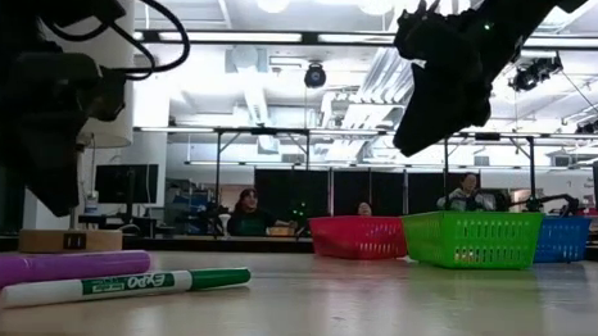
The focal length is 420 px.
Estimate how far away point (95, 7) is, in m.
0.360
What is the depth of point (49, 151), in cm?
33.5
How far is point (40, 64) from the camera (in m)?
0.285
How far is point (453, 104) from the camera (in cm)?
37.9
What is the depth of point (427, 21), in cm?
34.6
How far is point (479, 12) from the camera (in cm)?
39.5
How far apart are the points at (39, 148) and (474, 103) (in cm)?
42.6
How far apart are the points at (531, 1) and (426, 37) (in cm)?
11.9
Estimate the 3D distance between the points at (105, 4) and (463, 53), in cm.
30.2
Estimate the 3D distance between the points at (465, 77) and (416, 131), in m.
0.073
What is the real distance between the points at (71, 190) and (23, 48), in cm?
12.3
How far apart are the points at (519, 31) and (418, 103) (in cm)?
10.4
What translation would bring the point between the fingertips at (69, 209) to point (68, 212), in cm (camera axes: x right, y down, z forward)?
-0.7, 0.3, 1.1
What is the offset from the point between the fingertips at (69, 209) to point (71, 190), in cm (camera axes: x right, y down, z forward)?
0.9, -1.6, -1.4
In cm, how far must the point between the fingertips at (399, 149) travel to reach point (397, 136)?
2.5
